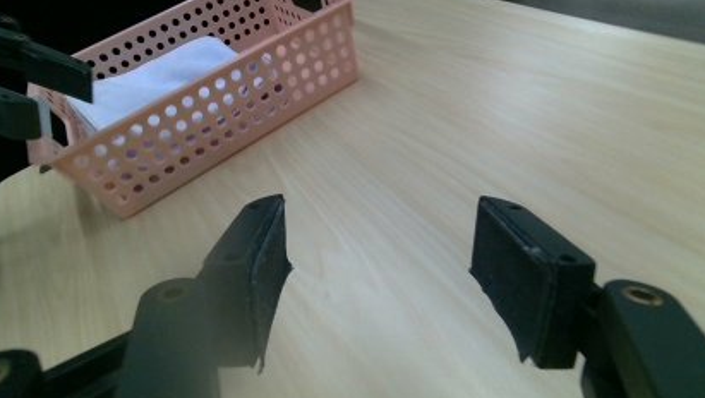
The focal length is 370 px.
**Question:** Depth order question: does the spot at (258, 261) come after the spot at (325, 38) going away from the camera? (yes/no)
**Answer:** No.

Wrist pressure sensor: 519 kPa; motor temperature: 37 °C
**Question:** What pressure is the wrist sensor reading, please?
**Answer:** 519 kPa

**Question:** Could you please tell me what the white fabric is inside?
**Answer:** The white fabric is in the pink basket.

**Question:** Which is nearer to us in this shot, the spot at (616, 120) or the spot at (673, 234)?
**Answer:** The spot at (673, 234).

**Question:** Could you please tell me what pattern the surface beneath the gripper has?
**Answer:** A pale wood grain

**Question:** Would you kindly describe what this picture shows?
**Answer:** Dark gripper fingers are held open over a light wooden surface, with a pink perforated basket holding white fabric at the upper left.

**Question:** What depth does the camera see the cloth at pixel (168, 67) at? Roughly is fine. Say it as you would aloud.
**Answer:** Forty-one centimetres.

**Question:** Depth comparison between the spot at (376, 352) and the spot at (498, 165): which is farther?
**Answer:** The spot at (498, 165).

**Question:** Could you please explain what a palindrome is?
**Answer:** A palindrome is a word or phrase that reads the same forwards and backwards.

